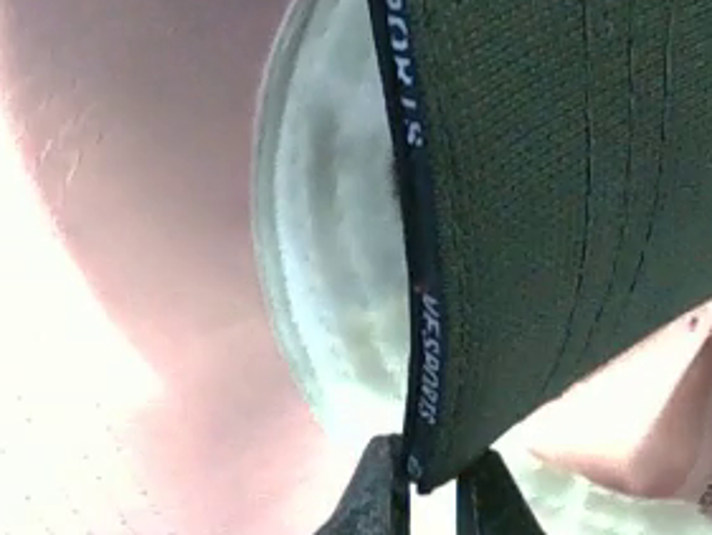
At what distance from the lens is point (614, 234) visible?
134 mm

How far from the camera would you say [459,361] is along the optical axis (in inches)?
4.74

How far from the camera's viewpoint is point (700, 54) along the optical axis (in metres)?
0.128

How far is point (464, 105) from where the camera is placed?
10.8 centimetres

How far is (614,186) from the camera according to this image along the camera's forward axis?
0.130 m

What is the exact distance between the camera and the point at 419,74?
0.102 m

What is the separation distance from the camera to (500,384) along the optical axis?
5.06 inches

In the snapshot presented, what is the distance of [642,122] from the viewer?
0.419ft

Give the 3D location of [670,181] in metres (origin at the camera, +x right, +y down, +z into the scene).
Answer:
(0.044, -0.012, 0.137)

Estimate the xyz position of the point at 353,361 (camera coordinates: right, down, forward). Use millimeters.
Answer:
(0, 16, 174)

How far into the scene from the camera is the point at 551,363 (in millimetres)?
137

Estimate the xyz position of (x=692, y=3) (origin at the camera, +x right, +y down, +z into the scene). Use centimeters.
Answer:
(4.2, -3.3, 12.3)
